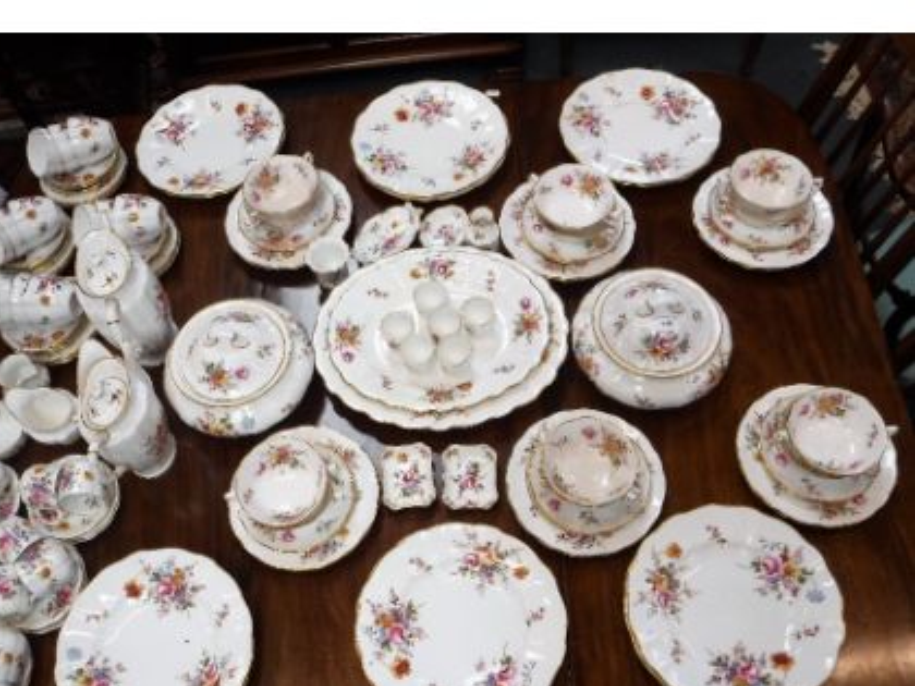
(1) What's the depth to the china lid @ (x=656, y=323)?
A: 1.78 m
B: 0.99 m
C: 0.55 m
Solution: A: 1.78 m
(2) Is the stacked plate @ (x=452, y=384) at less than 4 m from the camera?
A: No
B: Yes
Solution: B: Yes
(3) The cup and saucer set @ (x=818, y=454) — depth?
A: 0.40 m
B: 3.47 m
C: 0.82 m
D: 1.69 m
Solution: D: 1.69 m
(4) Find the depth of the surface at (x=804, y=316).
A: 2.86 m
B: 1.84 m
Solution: B: 1.84 m
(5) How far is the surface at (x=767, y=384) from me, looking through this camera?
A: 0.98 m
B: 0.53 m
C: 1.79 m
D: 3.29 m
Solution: C: 1.79 m
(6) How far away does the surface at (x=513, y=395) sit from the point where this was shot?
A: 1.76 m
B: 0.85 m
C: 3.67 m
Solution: A: 1.76 m
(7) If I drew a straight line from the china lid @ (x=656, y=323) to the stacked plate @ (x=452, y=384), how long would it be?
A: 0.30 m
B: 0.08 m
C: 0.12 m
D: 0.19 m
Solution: A: 0.30 m
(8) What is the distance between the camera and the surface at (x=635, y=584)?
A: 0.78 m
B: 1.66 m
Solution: B: 1.66 m
